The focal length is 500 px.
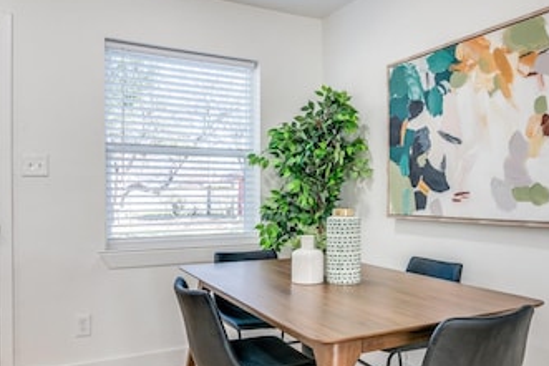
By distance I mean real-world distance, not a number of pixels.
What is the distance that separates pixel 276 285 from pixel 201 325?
14.7 inches

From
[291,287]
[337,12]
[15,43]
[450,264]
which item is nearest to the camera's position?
[291,287]

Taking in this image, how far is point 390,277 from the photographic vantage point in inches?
84.9

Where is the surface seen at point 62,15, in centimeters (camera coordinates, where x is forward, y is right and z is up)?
(303, -118, 95)

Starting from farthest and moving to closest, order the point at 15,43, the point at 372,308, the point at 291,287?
the point at 15,43 → the point at 291,287 → the point at 372,308

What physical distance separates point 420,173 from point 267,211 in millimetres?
1076

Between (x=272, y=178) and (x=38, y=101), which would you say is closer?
(x=38, y=101)

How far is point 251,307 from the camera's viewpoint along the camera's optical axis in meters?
1.66

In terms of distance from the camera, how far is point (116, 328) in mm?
3117

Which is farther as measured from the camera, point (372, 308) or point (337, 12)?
point (337, 12)

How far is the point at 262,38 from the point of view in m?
3.57

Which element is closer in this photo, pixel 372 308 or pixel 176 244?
pixel 372 308

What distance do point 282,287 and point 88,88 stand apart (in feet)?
6.05

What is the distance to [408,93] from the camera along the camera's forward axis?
277 centimetres

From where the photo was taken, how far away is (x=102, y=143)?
3108mm

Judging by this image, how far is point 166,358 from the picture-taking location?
320 centimetres

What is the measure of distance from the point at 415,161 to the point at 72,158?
1.96 meters

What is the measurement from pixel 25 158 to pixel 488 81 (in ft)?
8.09

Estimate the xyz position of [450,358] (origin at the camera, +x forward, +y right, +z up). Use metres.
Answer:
(1.25, 0.46, -0.46)

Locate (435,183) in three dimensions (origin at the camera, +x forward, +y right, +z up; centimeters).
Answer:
(257, 86, 0)

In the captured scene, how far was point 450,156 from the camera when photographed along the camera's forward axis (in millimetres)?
2467

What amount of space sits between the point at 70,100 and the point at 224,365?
1980mm

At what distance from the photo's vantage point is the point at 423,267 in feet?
8.04
